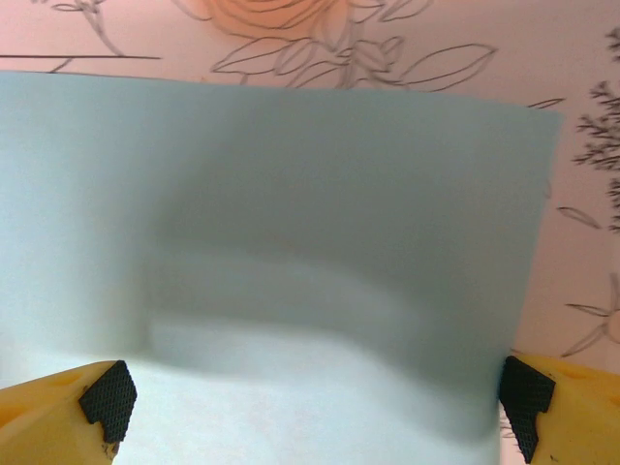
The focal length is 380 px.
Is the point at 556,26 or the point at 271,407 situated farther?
the point at 271,407

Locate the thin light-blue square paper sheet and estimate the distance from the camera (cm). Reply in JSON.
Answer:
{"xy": [291, 193], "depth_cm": 9.4}

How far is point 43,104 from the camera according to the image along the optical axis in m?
0.098

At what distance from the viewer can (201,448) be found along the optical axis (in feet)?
0.357

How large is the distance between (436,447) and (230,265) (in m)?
0.073

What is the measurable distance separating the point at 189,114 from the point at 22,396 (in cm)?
6.9

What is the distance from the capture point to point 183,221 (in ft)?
0.323

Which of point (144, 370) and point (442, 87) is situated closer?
point (442, 87)

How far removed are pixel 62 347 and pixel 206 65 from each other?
0.296 ft

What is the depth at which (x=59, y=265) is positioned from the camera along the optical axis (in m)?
0.106

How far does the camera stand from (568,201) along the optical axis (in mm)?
85

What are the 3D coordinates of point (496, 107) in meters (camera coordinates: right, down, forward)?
(0.041, -0.028, 0.084)

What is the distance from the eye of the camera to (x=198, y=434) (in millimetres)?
108

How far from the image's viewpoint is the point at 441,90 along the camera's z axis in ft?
0.280

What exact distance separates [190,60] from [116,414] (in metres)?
0.086

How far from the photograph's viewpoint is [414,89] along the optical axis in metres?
0.086

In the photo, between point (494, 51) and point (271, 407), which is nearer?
point (494, 51)

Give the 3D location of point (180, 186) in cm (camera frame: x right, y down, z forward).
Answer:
(-3.4, -1.2, 9.7)
